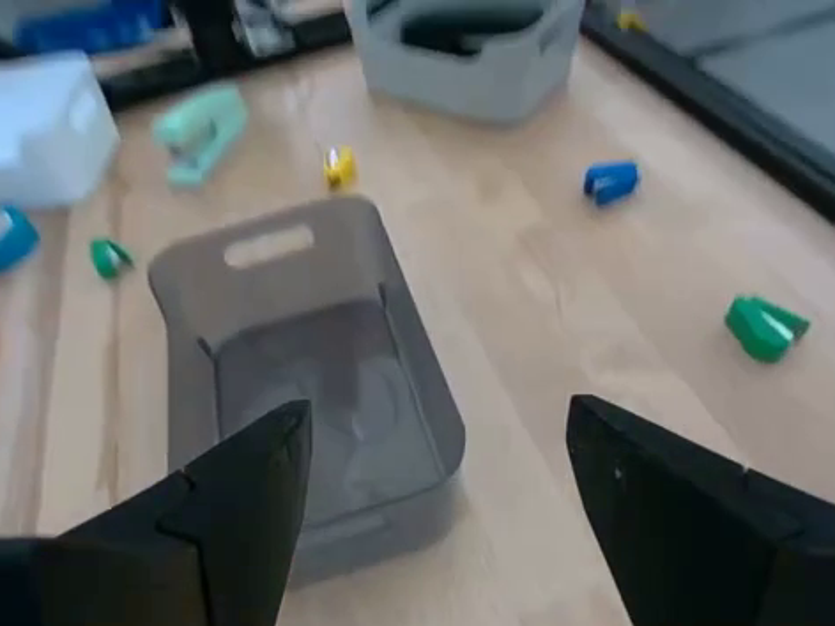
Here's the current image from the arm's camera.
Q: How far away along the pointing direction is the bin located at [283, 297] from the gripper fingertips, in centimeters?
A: 26.9 centimeters.
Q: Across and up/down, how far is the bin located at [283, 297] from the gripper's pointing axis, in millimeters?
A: Left by 77 millimeters, then down by 64 millimeters.
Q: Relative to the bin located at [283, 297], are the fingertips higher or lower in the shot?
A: Lower.
